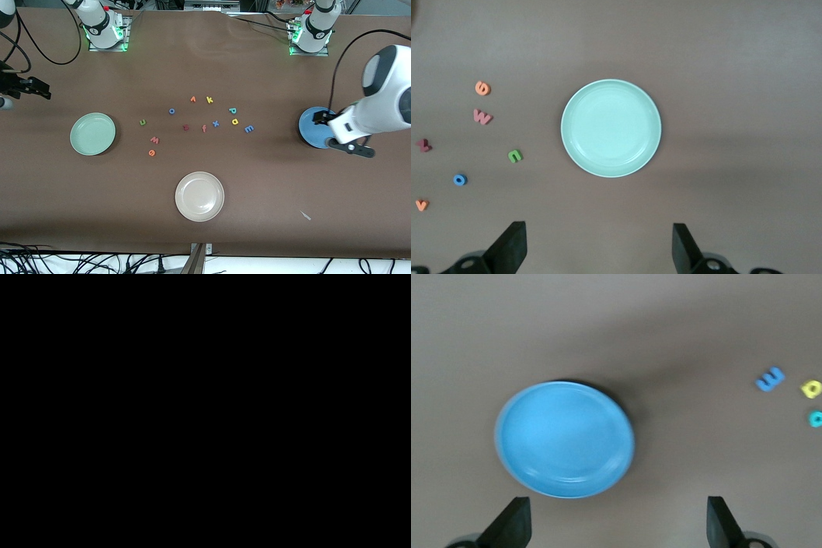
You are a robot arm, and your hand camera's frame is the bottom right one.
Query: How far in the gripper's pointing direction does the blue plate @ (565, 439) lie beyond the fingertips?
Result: 29.5cm
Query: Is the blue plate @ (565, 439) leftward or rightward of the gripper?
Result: Left
